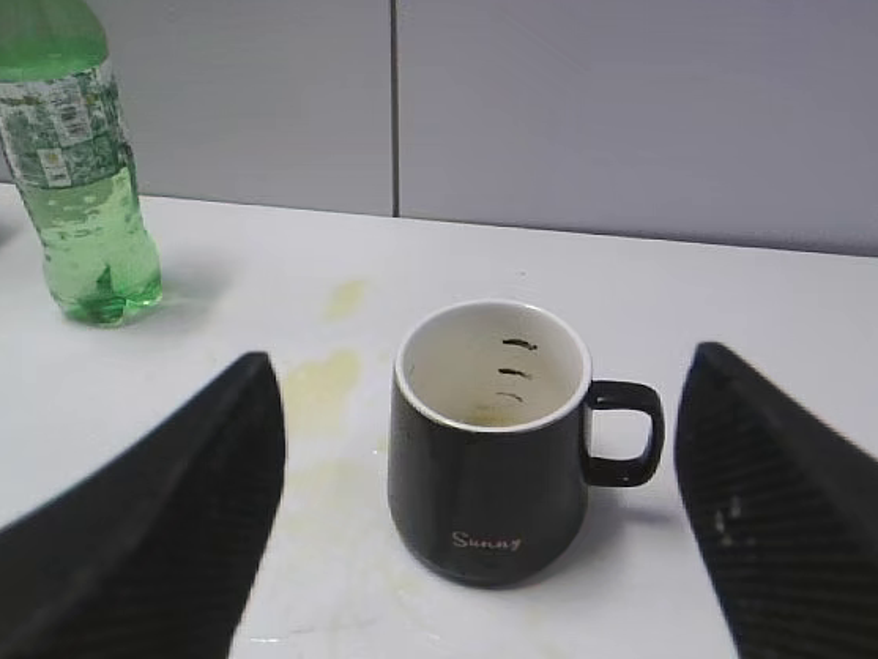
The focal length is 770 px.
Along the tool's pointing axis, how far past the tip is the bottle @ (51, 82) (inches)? 10.7
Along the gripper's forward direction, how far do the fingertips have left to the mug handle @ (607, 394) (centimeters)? 16.1
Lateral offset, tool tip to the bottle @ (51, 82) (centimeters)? left by 19.9
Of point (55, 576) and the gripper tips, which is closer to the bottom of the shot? point (55, 576)
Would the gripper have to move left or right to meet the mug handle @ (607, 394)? right
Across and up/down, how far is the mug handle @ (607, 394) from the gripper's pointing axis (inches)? right by 2.0, down by 4.3
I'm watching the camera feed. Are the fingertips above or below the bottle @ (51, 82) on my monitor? below
